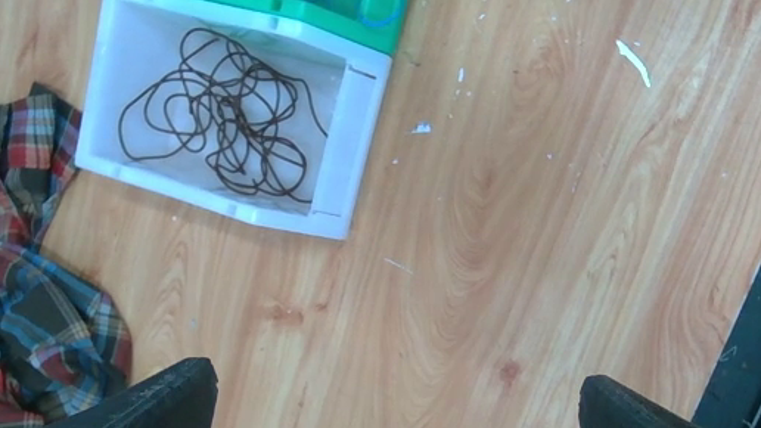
**Question:** Given the gripper's current pointing direction, how far ahead of the fingertips is the white bin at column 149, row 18? Measure in centimeters.
**Answer:** 32.5 centimetres.

**Question:** In order to align with the white bin, should the arm translate left or right?
**Answer:** Left.

